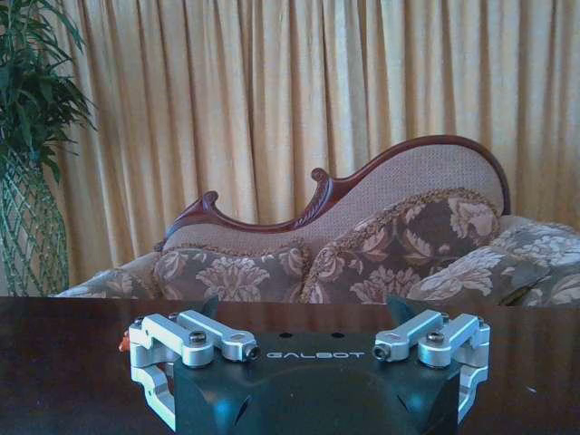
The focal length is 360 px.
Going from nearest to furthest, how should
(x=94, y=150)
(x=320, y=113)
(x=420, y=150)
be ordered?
(x=420, y=150) → (x=320, y=113) → (x=94, y=150)

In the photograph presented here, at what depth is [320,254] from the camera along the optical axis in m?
1.443

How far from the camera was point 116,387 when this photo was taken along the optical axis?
0.353 meters

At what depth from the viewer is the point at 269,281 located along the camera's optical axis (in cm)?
149.9

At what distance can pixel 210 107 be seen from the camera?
7.469ft

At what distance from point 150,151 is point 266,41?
1.048 meters

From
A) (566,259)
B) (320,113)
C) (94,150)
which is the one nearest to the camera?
(566,259)

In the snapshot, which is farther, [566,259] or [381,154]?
[381,154]

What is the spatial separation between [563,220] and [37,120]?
9.293 ft

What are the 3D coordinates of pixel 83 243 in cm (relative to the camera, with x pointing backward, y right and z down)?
(-264.5, -151.9, 17.6)

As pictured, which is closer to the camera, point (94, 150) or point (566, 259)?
point (566, 259)

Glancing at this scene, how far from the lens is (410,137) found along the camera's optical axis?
6.746ft

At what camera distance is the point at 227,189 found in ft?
7.748

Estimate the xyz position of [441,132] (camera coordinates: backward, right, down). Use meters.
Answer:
(-2.032, 0.894, -0.502)

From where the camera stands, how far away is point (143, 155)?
7.940 ft

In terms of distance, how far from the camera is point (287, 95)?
215.4 cm

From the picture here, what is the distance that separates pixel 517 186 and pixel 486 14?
37.09 inches

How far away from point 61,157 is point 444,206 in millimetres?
2533

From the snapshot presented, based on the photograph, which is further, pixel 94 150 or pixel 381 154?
pixel 94 150

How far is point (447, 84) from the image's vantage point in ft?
6.515

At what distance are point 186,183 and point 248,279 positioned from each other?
3.711ft

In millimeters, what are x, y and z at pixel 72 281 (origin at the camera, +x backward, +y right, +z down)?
(-2691, -1638, 471)

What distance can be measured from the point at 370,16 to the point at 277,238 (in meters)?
1.390
